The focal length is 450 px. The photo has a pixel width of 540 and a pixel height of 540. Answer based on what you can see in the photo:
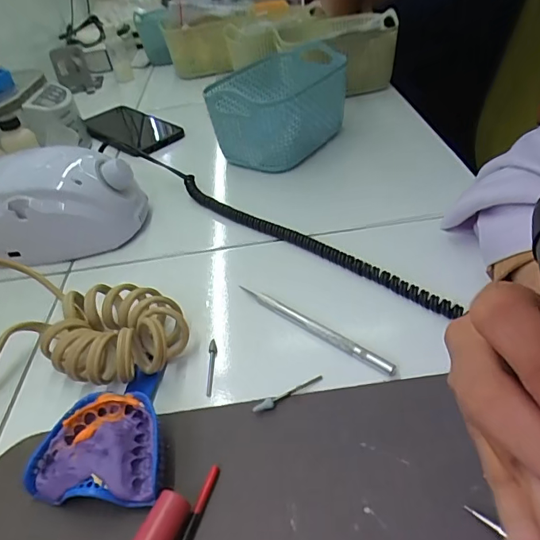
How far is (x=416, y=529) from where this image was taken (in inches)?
8.25

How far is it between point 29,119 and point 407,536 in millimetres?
558

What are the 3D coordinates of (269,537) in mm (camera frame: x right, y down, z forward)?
(0, 129, 216)

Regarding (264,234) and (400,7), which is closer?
(264,234)

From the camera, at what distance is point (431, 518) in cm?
21.2

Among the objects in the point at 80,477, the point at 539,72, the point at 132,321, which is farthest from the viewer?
the point at 539,72

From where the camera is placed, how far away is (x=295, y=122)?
18.19 inches

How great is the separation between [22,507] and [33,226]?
0.239 m

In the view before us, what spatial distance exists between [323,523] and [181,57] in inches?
28.97

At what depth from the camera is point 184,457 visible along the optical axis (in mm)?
254

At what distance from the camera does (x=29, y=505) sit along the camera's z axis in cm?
23.9

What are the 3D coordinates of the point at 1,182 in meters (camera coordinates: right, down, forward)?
(-0.243, -0.079, 0.406)

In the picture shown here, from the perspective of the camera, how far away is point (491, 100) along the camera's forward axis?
0.976 m

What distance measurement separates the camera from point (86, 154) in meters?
0.434

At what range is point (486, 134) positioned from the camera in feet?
3.516

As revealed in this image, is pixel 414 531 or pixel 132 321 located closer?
pixel 414 531

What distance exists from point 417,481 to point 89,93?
832 millimetres

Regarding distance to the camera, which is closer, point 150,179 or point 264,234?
point 264,234

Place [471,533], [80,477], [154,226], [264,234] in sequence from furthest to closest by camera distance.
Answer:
1. [154,226]
2. [264,234]
3. [80,477]
4. [471,533]

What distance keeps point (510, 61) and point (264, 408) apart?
0.993 m

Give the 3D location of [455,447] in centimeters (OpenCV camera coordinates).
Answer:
(9.8, 9.3, 23.6)

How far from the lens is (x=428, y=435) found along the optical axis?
244 mm
